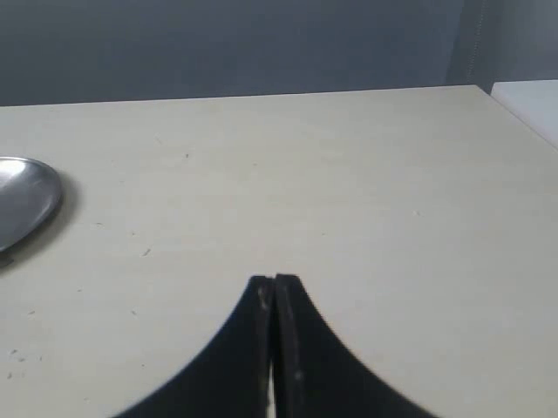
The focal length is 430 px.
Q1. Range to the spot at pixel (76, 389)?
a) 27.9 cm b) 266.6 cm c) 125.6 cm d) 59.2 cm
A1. a

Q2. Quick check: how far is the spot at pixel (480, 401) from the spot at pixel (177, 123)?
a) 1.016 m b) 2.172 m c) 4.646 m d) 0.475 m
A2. d

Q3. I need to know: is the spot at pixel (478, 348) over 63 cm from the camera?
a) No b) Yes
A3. a

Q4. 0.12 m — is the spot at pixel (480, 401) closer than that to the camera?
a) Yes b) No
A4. b

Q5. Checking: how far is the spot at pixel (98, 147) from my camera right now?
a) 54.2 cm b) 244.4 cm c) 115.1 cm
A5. a

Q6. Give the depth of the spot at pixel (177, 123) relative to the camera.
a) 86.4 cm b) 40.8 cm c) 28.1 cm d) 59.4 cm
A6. d

